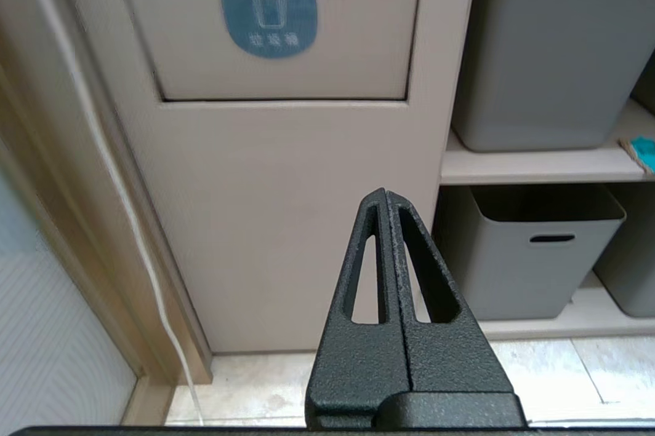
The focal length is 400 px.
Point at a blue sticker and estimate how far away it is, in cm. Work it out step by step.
Position in the image: (269, 18)
Edge pixels: (226, 25), (317, 25)
Size in pixels = 317 − 226 = 91 px
Actual size ≈ 10.0 cm
Depth = focal length × actual size / size in pixels = 400 × 10.0 / 91 = 44.0 cm
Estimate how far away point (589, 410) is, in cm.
78.9
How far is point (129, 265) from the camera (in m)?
0.598
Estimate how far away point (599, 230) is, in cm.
70.0
